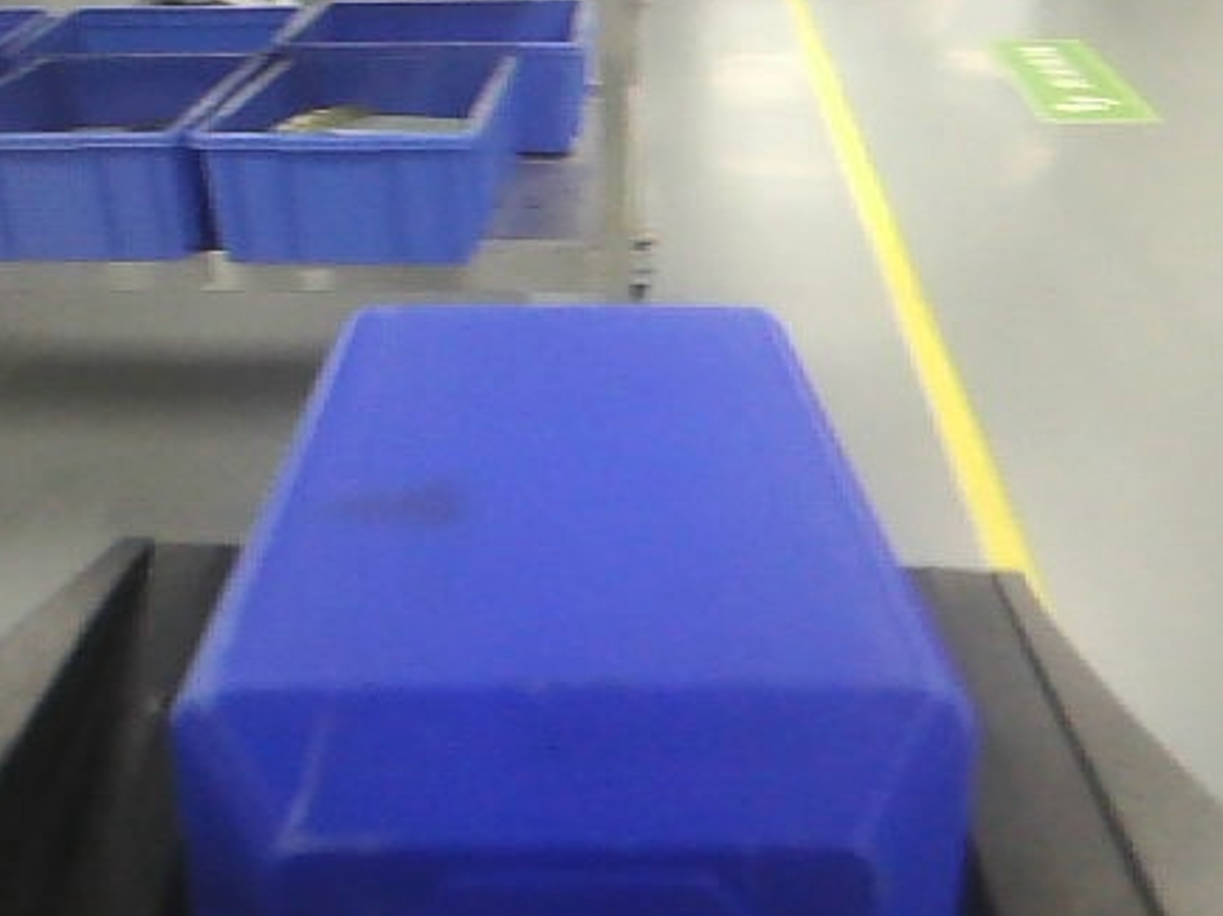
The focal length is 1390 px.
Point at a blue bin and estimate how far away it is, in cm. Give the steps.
Location: (570, 706)
Edge pixels: (184, 691), (965, 700)
Size in pixels = sqrt((965 - 184)^2 + (700 - 691)^2) = 781 px
Physical size: about 4.2 cm
Depth = focal length * physical size / size in pixels = 1390 * 4.2 / 781 = 7.5 cm
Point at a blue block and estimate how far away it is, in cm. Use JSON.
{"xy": [63, 159], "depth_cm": 168.8}
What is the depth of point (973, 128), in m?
3.202
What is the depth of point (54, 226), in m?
1.730
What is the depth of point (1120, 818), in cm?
8.0
